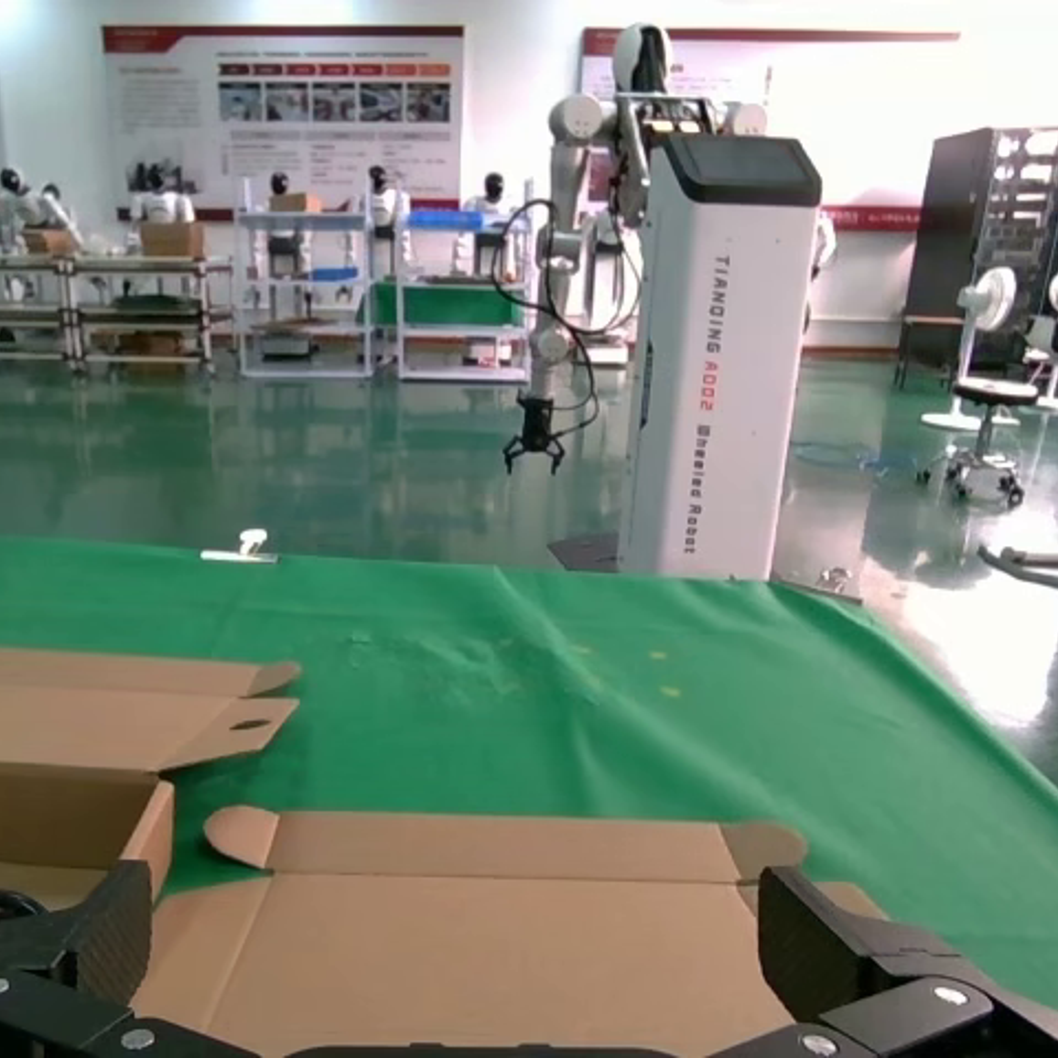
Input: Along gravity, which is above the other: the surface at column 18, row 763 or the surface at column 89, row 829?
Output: the surface at column 18, row 763
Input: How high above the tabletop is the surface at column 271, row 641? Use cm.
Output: 0.0 cm
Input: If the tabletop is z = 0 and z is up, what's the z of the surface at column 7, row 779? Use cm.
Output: 5.0 cm
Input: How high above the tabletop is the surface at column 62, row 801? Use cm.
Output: 4.0 cm
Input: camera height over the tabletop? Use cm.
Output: 32.1 cm
